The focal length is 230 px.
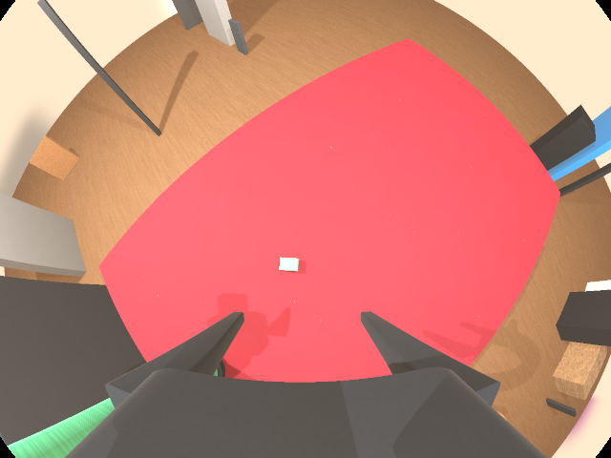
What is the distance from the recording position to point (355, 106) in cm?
47.8

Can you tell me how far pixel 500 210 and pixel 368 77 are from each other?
0.475 m

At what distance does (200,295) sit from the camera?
40.3 cm

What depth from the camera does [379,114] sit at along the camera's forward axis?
0.471 metres

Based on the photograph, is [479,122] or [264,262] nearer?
[264,262]

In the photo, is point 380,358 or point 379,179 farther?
point 379,179

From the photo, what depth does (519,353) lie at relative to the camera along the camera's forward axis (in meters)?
1.053

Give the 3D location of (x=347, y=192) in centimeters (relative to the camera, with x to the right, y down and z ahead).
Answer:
(8.0, -7.1, 43.3)

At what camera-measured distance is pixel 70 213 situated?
1.476 meters

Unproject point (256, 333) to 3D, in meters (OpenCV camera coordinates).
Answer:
(-0.090, 0.191, 0.385)

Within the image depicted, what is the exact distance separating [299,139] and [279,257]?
0.813 feet

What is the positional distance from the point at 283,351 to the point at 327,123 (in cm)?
47.4

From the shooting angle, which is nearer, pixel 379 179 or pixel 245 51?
pixel 379 179

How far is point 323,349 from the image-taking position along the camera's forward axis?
0.374 meters

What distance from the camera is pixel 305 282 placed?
40.1 cm

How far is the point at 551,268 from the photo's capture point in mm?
1169

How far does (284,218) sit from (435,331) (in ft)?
1.219
